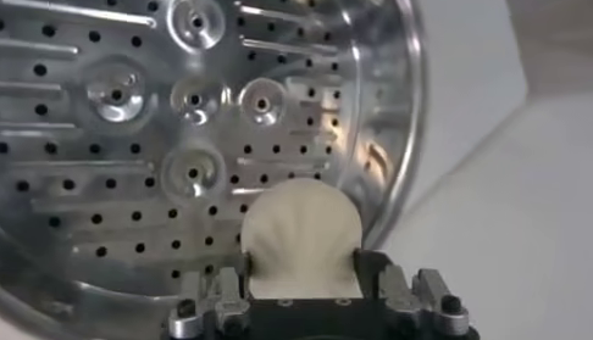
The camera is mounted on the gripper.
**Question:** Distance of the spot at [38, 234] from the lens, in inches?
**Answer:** 9.6 in, roughly.

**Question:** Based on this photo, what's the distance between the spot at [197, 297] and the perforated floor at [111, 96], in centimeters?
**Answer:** About 15.7 cm apart.

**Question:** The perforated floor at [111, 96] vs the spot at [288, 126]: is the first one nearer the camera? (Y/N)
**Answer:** Y

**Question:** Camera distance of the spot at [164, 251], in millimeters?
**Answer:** Its depth is about 286 mm.

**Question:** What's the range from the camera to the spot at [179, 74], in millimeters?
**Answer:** 274 mm.

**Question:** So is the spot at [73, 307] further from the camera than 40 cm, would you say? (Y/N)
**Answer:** N

